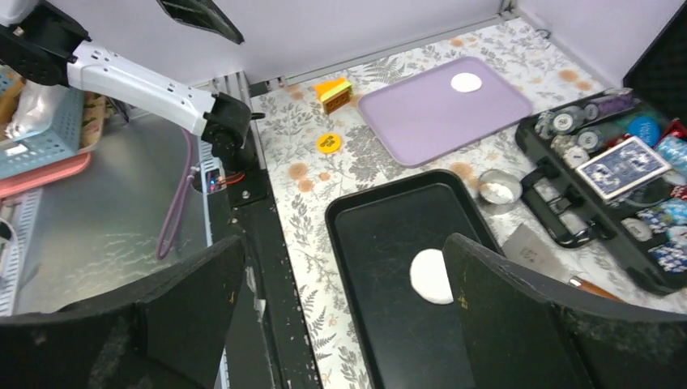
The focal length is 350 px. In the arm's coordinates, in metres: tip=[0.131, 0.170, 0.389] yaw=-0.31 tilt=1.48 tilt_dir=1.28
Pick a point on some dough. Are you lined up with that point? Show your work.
Dough: pixel (430, 285)
Spot straight below the gripper: (385, 376)
Offset right in the picture ≈ 0.072 m
Offset up in the picture ≈ 0.113 m
Picture right, in the arm's axes = (cos(yaw), sin(yaw)) = (cos(-0.31), sin(-0.31)) = (0.952, -0.305)
Picture up, in the arm's axes = (-sin(yaw), cos(yaw)) = (0.305, 0.952)
Move = offset right × picture right + offset up × picture up = 0.072 × (0.952, -0.305) + 0.113 × (0.305, 0.952) = (0.103, 0.086) m
Target = tip + move = (0.131, 0.170) + (0.103, 0.086) = (0.234, 0.256) m
Length of the move = √(0.103² + 0.086²) = 0.134 m
Lined up (within 0.02 m)? 0.134 ≥ 0.02, so no
